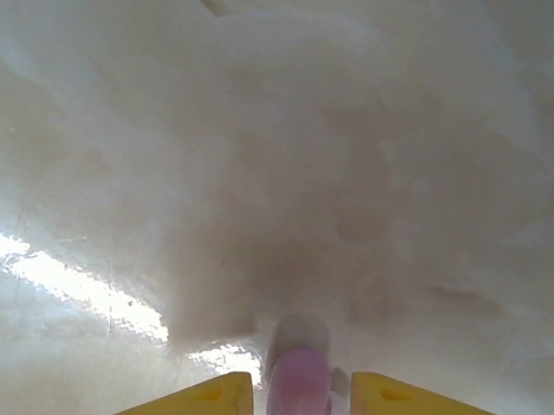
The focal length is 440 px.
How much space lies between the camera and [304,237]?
0.337 feet

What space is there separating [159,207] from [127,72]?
0.029m

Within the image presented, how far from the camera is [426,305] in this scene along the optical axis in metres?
0.109

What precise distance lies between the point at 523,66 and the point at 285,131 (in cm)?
5.5

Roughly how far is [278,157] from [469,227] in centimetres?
5.0

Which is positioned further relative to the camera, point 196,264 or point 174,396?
point 196,264

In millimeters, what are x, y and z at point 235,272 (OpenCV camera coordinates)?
(-10, 15, 104)

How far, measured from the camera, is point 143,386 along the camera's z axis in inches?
4.29

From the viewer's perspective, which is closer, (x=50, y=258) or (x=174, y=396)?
(x=174, y=396)

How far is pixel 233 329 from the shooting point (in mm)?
107

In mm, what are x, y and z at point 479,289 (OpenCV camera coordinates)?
(52, 21, 108)

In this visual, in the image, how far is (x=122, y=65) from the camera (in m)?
0.092

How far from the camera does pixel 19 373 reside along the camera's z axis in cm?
10.6

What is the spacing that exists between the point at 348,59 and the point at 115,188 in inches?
2.26

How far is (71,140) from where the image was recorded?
95 millimetres

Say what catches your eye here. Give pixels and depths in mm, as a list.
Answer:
- glossy marbled tabletop [411,122]: 98 mm

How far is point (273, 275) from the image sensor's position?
104 mm
